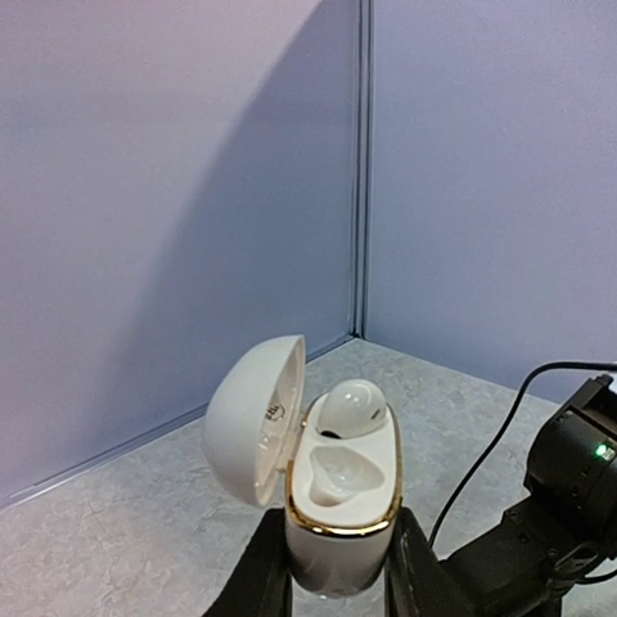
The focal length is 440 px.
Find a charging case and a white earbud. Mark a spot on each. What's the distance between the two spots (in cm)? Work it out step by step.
Charging case: at (343, 482), depth ≈ 8.0 cm
White earbud: at (355, 410), depth ≈ 9.5 cm
Difference across the image ≈ 1.1 cm
Depth difference = 9.5 - 8.0 = 1.5 cm
Distance = √(difference across the image² + depth difference²) = √(1.1² + 1.5²) = 1.9 cm
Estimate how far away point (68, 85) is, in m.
0.442
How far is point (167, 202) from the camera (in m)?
0.609
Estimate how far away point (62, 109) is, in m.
0.445
